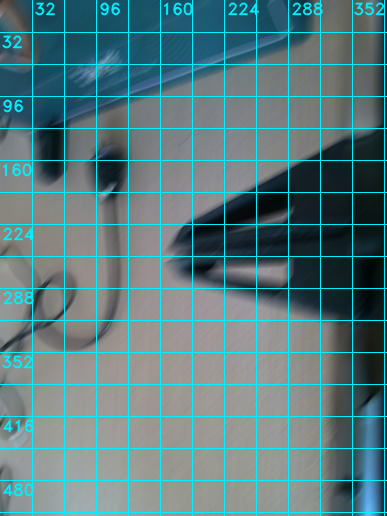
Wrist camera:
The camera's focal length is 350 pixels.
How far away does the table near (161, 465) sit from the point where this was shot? about 30.0 centimetres
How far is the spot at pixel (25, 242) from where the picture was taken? about 42.4 centimetres
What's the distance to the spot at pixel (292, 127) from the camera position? about 27.3 centimetres
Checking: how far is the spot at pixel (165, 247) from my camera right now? about 32.1 centimetres
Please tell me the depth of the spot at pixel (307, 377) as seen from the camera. about 24.5 centimetres
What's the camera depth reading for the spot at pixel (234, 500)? about 26.3 centimetres
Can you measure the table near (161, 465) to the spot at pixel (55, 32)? about 37.1 centimetres
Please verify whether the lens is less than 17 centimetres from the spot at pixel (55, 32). no
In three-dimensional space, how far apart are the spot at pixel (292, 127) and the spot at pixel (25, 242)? about 33.0 centimetres
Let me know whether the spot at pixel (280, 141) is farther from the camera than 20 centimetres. yes
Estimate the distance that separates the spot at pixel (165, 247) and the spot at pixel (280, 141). about 13.3 centimetres
